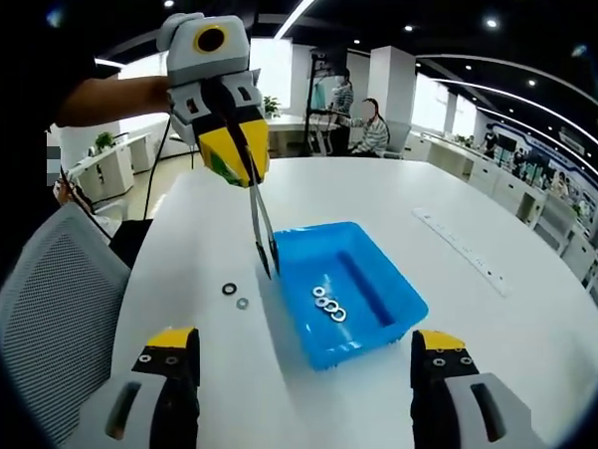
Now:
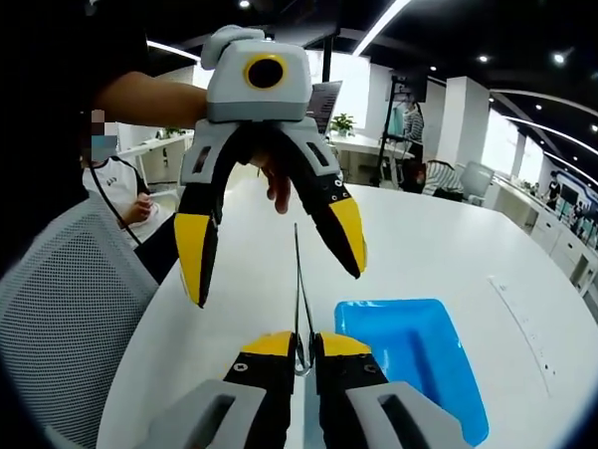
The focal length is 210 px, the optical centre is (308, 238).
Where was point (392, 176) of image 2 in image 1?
[320, 148]
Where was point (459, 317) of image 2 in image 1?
[384, 240]
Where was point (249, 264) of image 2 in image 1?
[200, 233]
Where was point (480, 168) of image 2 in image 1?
[409, 128]
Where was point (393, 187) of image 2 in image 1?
[321, 156]
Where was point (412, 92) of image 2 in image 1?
[332, 66]
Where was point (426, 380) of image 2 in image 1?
[362, 286]
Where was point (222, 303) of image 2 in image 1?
[185, 264]
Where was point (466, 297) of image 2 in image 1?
[389, 225]
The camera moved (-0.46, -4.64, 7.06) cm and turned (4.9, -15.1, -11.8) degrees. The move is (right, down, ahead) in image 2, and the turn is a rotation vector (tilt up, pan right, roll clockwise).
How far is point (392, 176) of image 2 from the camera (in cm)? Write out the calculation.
Match in image 1: (320, 148)
Lens distortion: too large to triangulate
Estimated depth: about 212.1 cm
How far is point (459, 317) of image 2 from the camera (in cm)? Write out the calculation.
Match in image 1: (384, 240)
Lens distortion: too large to triangulate
Estimated depth: about 23.0 cm
